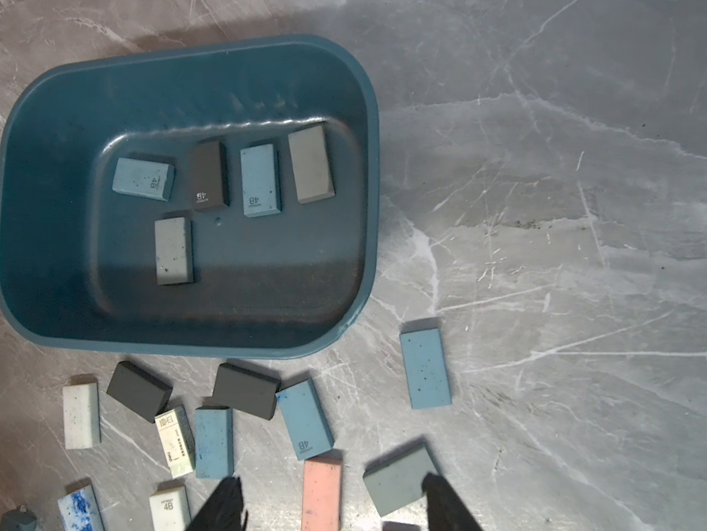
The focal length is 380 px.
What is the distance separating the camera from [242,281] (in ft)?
0.873

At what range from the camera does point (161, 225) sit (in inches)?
10.61

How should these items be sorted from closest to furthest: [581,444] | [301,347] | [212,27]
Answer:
1. [301,347]
2. [581,444]
3. [212,27]

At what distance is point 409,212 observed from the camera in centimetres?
25.7

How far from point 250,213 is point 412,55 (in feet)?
0.492

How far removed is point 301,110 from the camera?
0.861 feet

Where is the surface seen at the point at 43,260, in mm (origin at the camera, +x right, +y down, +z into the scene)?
(-219, -3, 255)

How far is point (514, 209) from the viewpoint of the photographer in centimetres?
24.6

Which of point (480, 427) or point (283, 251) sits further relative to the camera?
point (283, 251)

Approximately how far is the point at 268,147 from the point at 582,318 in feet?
0.739

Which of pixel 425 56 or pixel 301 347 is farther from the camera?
pixel 425 56

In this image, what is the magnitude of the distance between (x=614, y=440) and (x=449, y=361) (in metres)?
0.101

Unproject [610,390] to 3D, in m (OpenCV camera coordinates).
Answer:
(0.150, 0.069, 0.228)

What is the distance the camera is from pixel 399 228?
0.257m

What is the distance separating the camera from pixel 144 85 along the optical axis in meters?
0.243

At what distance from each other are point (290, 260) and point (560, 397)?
188 mm

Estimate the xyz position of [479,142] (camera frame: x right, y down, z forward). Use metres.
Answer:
(0.081, -0.074, 0.254)

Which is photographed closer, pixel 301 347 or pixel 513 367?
pixel 301 347

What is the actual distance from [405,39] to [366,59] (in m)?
0.028

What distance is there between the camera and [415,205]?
256 millimetres

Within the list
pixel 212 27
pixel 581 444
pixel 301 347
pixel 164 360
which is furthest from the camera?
pixel 212 27

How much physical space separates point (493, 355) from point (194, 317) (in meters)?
0.207

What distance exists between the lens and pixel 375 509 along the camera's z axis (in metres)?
0.241
